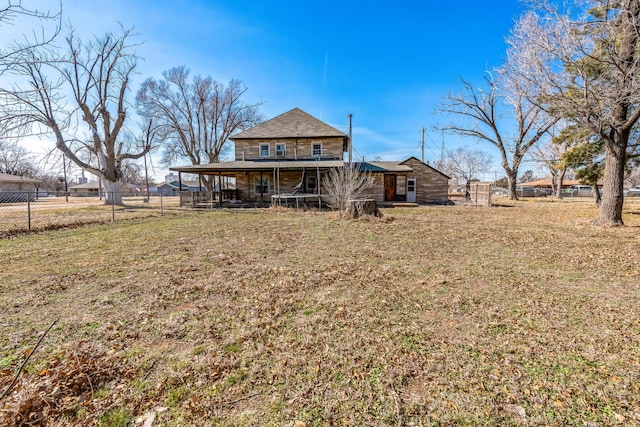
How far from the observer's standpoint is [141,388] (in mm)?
2109

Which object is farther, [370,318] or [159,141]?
[159,141]

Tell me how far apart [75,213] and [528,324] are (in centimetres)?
1997

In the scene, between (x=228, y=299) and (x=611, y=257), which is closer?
(x=228, y=299)

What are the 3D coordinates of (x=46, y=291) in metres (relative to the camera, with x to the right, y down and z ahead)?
(-3.99, 1.14, 3.98)

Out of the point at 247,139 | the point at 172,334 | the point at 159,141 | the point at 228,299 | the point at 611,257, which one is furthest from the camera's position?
the point at 159,141

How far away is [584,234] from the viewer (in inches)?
317

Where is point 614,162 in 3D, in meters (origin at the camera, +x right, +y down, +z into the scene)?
(10.00, -1.73, 9.27)

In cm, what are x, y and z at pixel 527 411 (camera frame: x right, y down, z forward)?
(143, 136, 188)

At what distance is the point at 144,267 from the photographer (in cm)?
517

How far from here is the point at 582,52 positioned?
795 cm

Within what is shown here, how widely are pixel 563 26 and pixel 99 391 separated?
1257 centimetres

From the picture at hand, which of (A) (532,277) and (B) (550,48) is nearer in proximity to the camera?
(A) (532,277)

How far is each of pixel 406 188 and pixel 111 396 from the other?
830 inches

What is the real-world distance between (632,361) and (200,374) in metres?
3.71

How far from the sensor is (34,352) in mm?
2502

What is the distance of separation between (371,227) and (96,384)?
8056mm

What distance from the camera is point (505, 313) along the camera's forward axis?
10.8 ft

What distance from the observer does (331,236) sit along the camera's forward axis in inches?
316

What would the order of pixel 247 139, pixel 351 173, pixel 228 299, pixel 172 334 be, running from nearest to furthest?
pixel 172 334 < pixel 228 299 < pixel 351 173 < pixel 247 139

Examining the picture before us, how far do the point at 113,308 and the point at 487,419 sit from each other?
4.09 metres

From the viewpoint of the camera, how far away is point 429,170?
21.2 meters

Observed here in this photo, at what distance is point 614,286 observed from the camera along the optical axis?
4.14 m
